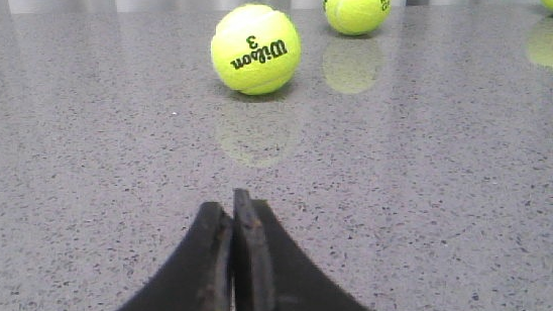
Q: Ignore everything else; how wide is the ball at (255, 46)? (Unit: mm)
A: Close to 66 millimetres.
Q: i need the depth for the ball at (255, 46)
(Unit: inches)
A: Its depth is about 14.0 inches.
